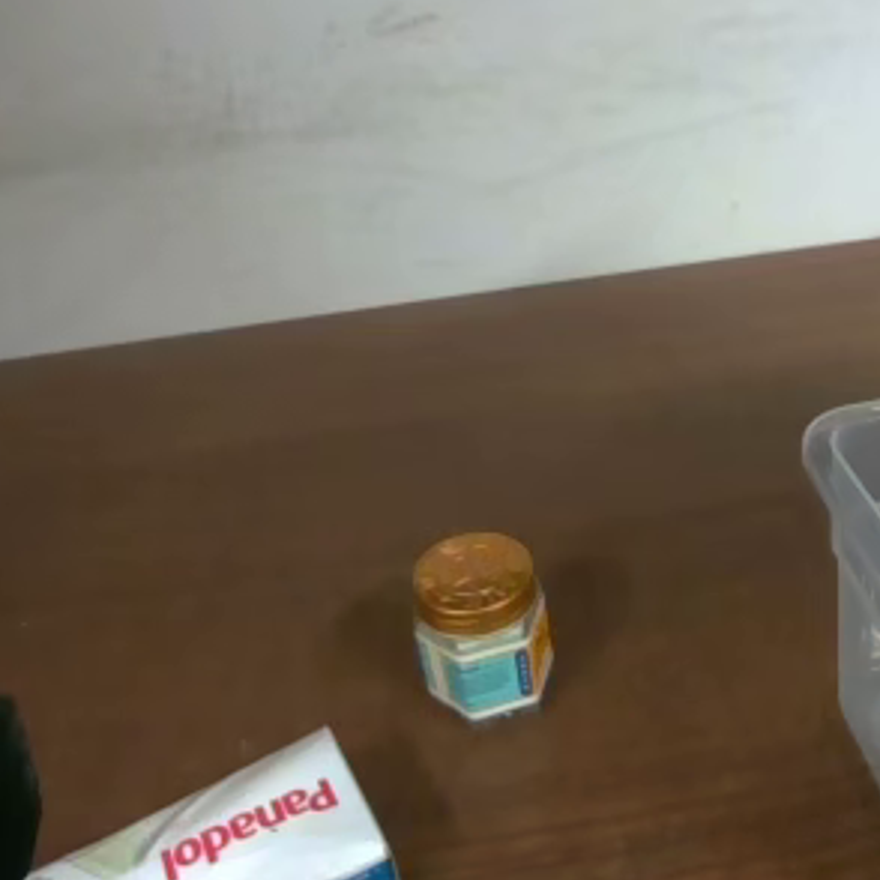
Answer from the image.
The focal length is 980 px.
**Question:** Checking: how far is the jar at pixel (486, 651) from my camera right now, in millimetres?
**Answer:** 307 millimetres.

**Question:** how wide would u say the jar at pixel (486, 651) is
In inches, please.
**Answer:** 1.6 inches.

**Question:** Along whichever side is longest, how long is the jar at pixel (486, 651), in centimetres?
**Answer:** 6.1 centimetres.

